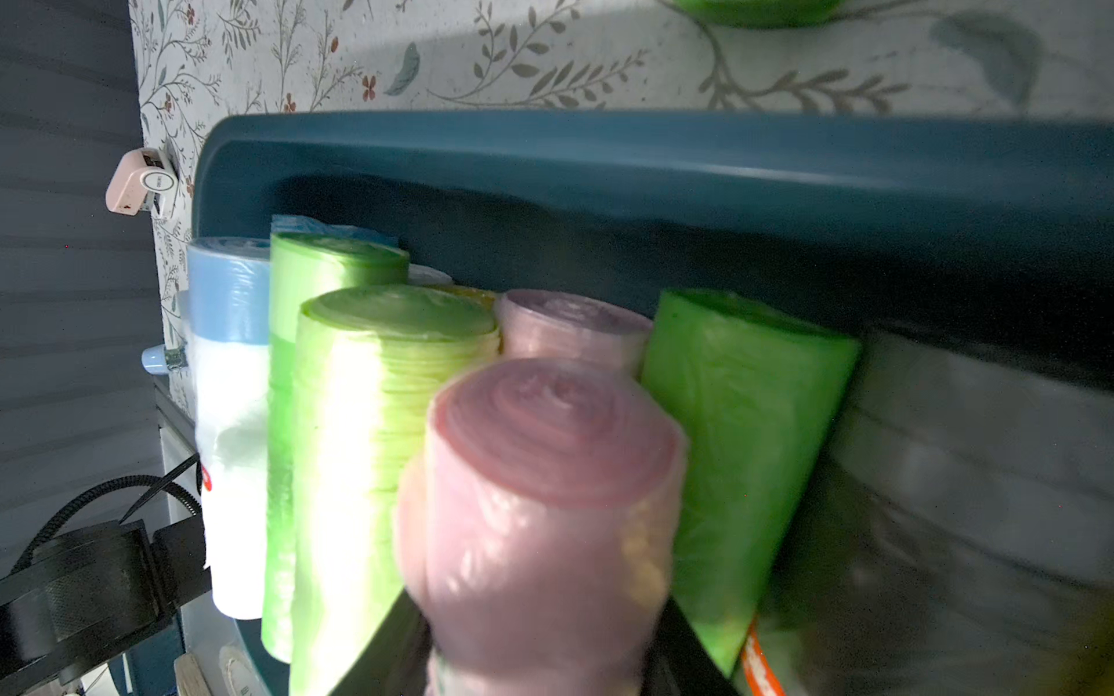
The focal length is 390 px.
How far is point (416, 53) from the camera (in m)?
0.18
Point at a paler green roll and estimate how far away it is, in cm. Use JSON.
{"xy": [748, 373], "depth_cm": 8.0}
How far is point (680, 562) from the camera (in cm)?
9.1
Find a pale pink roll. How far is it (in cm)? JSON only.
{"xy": [554, 325], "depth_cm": 9.9}
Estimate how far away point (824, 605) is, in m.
0.08
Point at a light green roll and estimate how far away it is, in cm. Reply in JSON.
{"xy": [384, 339], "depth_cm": 8.2}
